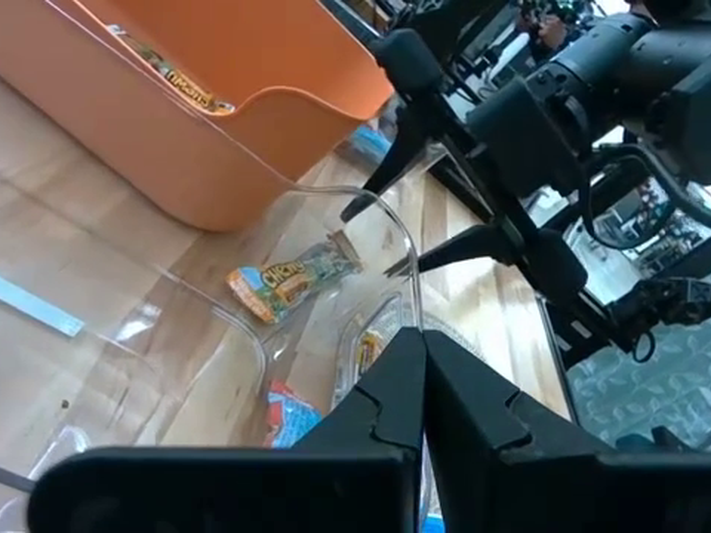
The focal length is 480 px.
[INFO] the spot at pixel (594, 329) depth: 80.0 cm
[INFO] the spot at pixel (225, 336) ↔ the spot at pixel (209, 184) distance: 8.5 cm
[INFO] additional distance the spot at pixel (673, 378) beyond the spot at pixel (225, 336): 173.5 cm
